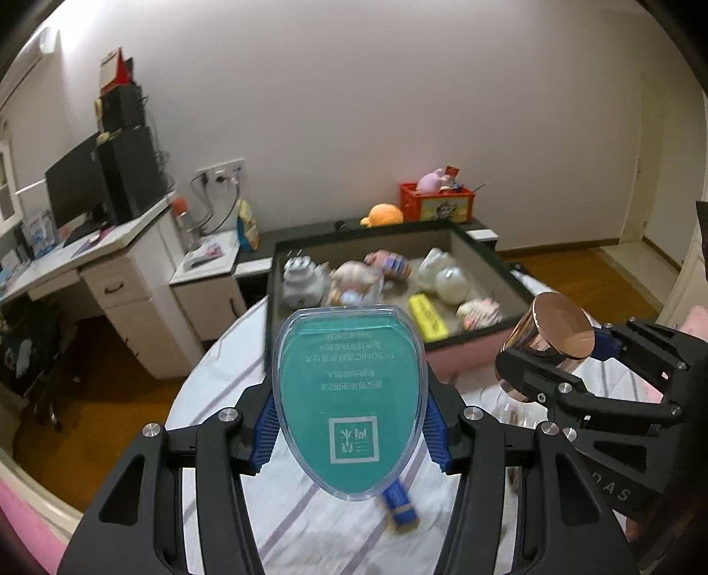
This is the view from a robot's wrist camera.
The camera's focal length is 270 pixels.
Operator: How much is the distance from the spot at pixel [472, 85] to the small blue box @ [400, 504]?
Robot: 1.599 m
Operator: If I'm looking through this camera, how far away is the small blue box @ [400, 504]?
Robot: 0.146 m
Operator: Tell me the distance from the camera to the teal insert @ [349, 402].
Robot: 0.082 m
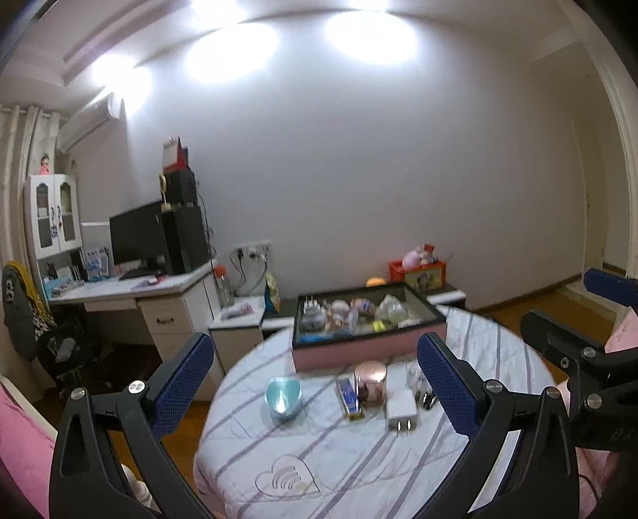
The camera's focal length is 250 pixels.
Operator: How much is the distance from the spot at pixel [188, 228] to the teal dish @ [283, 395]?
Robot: 1.208 m
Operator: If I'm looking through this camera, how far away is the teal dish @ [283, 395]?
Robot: 0.301 m
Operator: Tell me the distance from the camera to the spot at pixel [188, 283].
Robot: 1.094 m
